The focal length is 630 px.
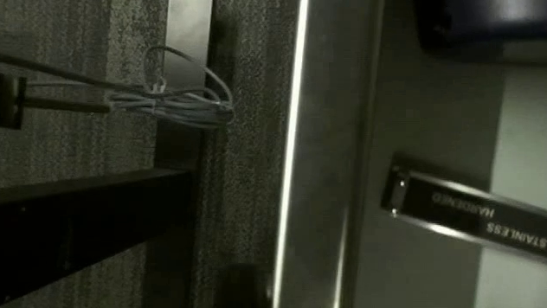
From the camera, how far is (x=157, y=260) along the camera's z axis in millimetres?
997

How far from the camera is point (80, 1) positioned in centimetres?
107.1

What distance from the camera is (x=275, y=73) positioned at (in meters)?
1.026

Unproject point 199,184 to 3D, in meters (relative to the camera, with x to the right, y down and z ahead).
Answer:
(-0.120, 0.051, 1.044)

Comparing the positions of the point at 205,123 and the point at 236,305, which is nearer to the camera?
the point at 236,305

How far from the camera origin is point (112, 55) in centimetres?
106.7

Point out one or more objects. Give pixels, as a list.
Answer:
- drawer [335, 143]
- graduated bar [507, 228]

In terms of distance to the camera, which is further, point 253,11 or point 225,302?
point 253,11

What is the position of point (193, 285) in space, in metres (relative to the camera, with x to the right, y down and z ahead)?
(-0.132, 0.219, 1.053)

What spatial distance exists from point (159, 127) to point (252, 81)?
0.165 metres

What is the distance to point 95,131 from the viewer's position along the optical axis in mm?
1068

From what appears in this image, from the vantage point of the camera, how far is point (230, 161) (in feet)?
3.405

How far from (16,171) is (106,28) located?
285 mm

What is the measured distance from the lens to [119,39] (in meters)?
1.064

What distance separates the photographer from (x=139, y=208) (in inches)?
30.25

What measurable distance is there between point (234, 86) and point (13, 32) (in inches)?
14.91

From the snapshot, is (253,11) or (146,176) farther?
(253,11)

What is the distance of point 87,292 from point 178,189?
1.029 feet
